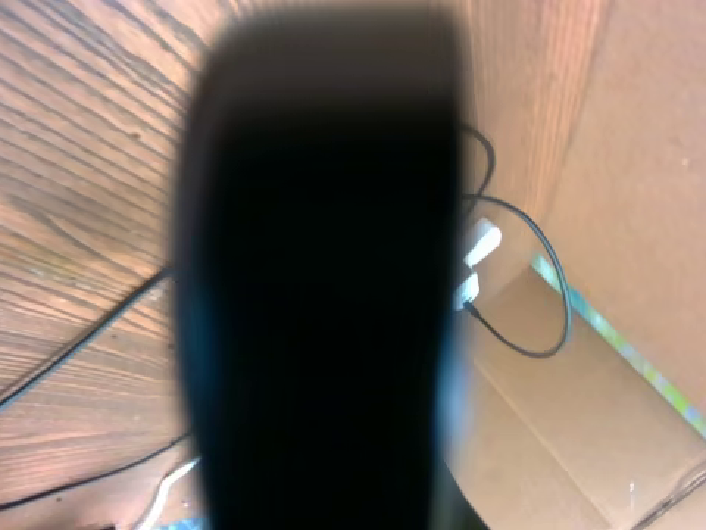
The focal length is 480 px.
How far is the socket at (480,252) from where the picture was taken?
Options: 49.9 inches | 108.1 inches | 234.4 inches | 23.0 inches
23.0 inches

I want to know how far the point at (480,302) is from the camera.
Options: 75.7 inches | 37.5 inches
37.5 inches

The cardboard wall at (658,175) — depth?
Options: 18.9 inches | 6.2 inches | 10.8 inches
18.9 inches

